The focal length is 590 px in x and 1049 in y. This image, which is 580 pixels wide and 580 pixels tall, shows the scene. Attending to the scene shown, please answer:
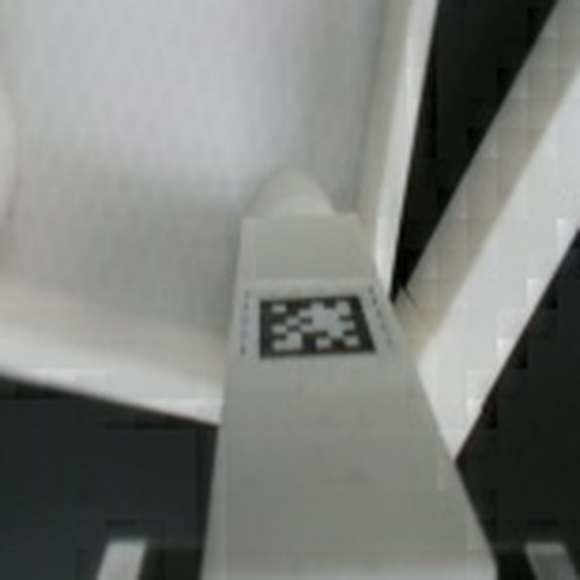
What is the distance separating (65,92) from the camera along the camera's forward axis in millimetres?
179

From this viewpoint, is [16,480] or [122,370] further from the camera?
[16,480]

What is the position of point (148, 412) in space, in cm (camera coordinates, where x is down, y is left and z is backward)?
(2.3, 4.8, -20.2)

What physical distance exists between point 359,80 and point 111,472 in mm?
111

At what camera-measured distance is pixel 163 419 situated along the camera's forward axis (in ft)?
0.666

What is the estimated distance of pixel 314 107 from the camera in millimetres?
188

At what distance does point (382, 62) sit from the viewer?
187 mm

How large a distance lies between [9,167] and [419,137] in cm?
12.8

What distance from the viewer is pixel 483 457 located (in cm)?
22.0

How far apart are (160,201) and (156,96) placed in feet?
0.061

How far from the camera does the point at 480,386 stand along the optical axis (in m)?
0.182

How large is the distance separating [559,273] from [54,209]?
171 millimetres

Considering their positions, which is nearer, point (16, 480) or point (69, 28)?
point (69, 28)

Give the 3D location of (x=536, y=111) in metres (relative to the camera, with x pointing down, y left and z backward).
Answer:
(-0.031, -0.075, -0.181)

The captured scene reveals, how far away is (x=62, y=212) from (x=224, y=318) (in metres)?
0.054

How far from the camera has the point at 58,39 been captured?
6.96 inches

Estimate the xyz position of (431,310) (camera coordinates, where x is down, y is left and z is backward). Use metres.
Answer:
(0.004, -0.044, -0.184)

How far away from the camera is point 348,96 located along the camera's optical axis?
0.189m

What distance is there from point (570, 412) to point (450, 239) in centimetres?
6.9

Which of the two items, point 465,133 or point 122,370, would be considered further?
point 465,133

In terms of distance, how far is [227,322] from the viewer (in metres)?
0.198
